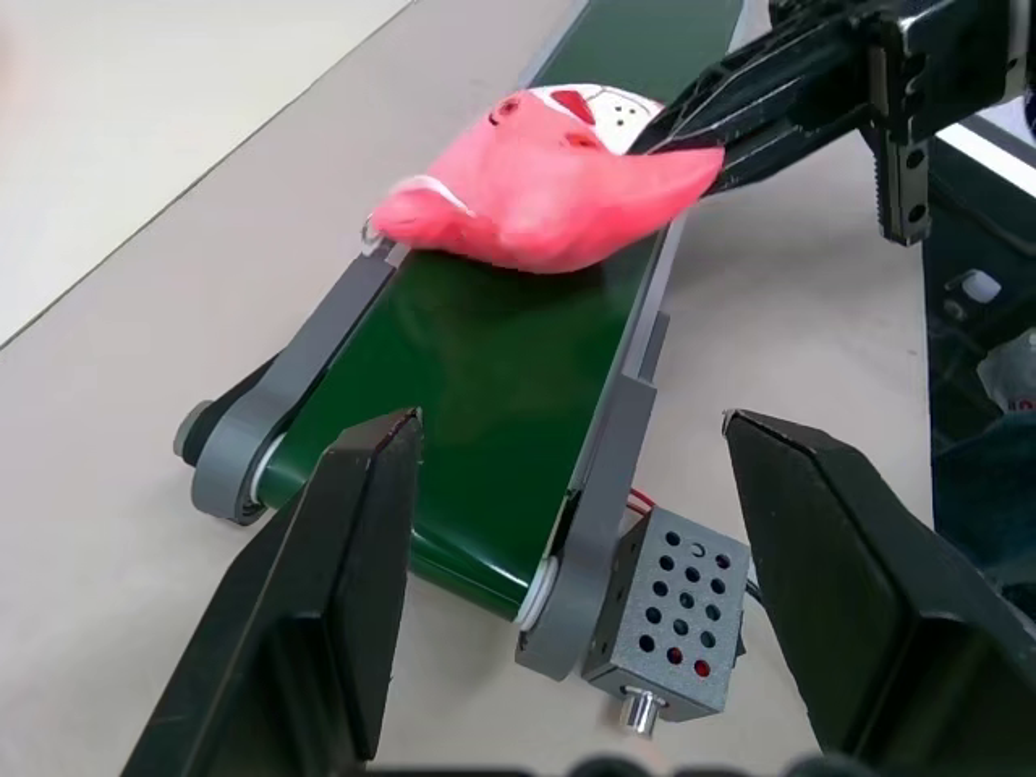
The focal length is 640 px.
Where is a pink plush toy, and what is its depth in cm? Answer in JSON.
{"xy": [534, 193], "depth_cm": 18.0}
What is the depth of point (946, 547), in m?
0.066
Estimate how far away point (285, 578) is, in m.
0.064
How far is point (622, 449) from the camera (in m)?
0.190
